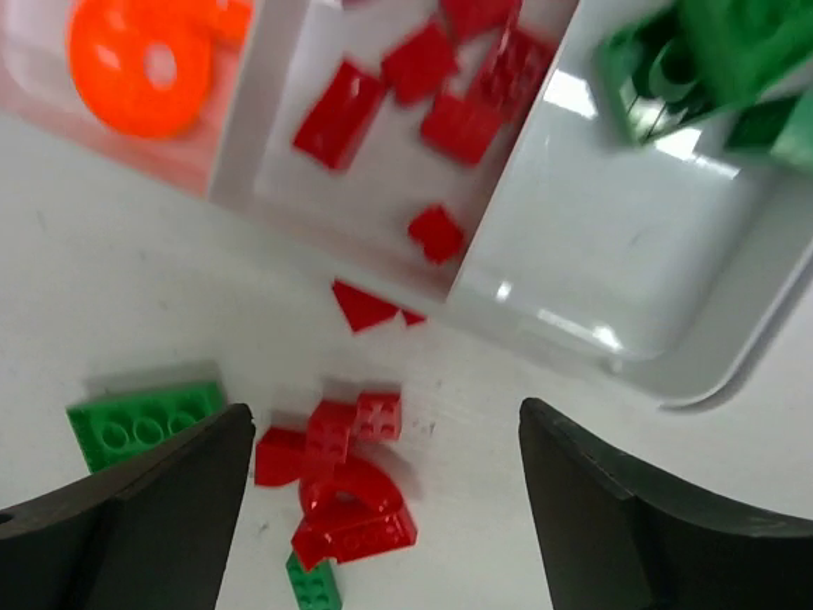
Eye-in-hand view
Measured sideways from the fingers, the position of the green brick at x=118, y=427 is 11.2 cm to the left.
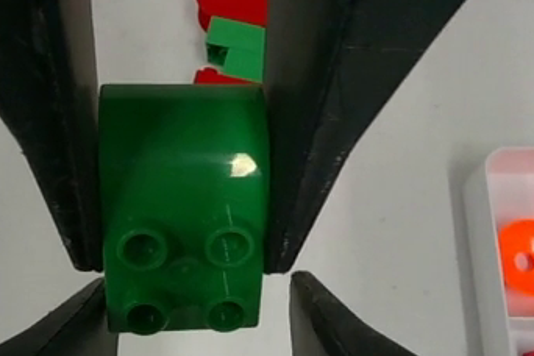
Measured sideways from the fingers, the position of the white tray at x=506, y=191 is 18.6 cm to the right.
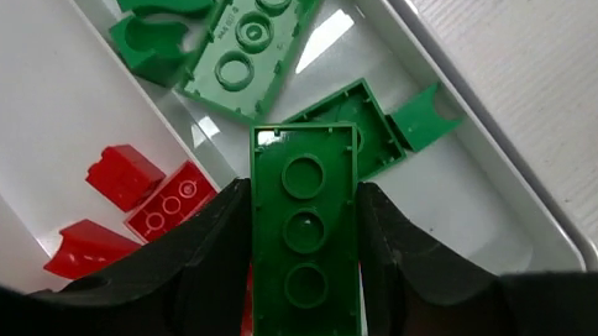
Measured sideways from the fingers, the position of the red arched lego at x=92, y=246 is 7.9 cm to the left.
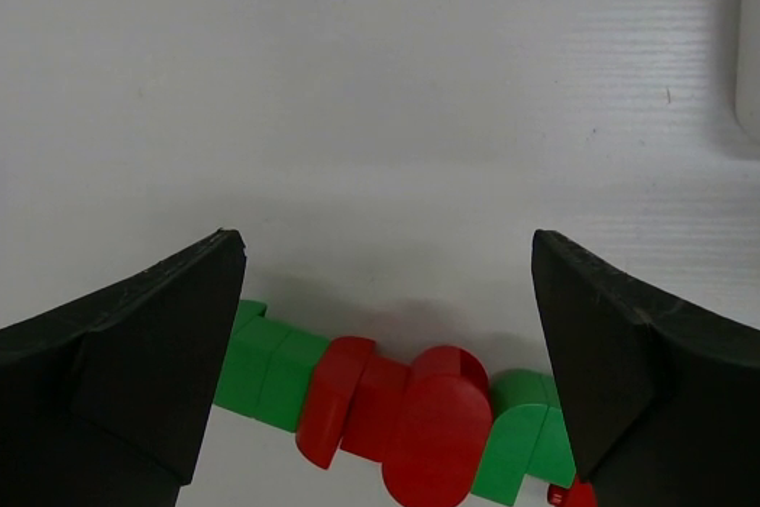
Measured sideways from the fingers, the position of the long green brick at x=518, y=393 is 5.4 cm to the right.
